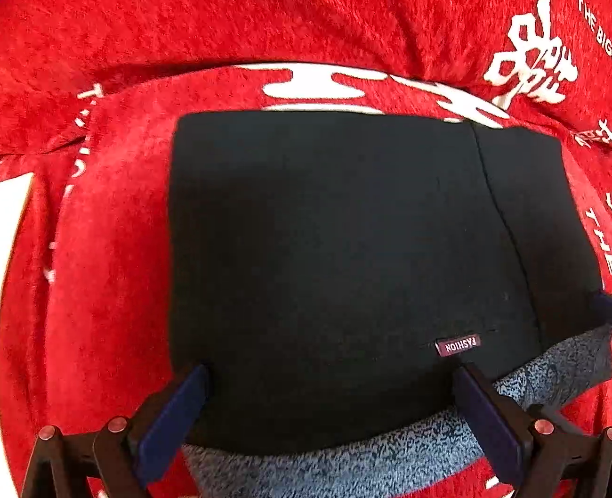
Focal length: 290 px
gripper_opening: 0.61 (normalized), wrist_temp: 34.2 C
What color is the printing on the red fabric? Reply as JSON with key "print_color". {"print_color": "white"}
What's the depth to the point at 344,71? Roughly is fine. 0.28 m
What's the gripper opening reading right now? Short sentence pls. The gripper opening reads 0.61 (normalized).
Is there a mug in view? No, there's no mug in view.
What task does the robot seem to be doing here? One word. Folding
